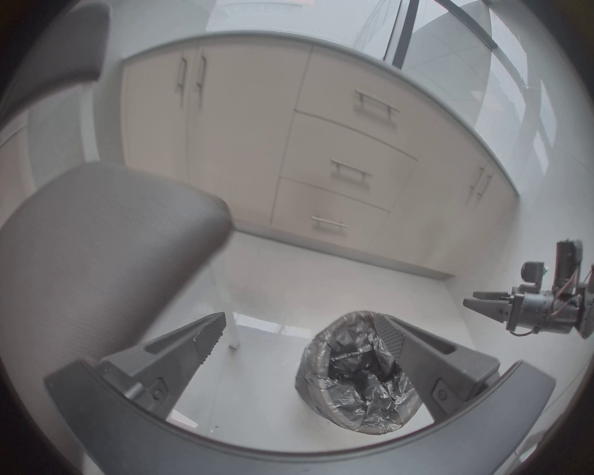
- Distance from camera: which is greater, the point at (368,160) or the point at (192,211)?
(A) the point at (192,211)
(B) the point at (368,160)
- B
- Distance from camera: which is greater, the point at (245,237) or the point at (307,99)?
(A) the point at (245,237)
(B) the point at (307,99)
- A
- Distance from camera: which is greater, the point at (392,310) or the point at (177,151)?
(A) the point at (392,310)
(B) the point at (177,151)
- A
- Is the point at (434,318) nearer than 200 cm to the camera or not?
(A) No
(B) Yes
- B
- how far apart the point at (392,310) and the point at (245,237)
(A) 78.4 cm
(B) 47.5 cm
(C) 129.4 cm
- A
